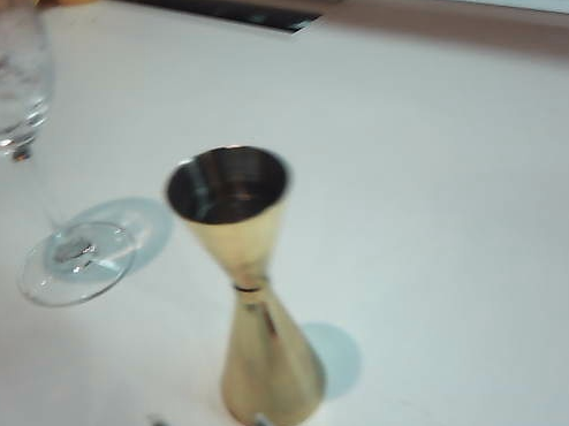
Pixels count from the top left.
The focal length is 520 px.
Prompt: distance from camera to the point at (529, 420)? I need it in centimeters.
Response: It's roughly 23.1 cm from the lens.

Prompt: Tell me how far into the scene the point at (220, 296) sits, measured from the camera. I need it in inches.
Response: I'd estimate 11.9 in.

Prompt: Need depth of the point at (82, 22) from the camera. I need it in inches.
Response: I'd say 27.6 in.

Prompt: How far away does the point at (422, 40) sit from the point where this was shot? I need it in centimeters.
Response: The point at (422, 40) sits about 53.7 cm away.

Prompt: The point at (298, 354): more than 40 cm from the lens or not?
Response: No

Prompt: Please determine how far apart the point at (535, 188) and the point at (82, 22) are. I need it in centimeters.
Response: Somewhere around 60.8 cm.

